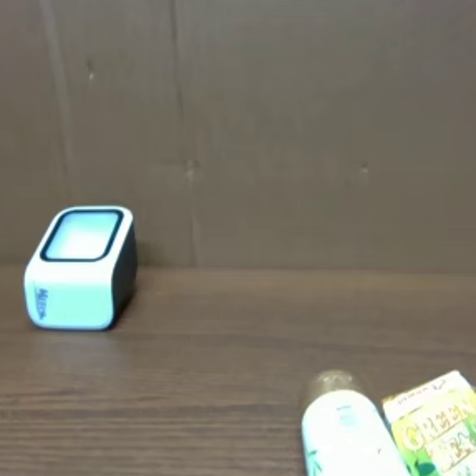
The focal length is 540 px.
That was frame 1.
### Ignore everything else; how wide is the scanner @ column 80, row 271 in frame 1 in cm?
My estimate is 11.2 cm.

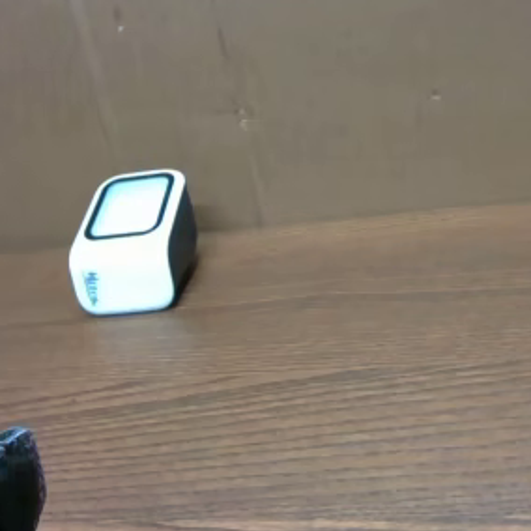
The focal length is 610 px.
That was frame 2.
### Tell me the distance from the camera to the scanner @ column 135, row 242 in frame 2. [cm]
The scanner @ column 135, row 242 in frame 2 sits about 51.4 cm away.

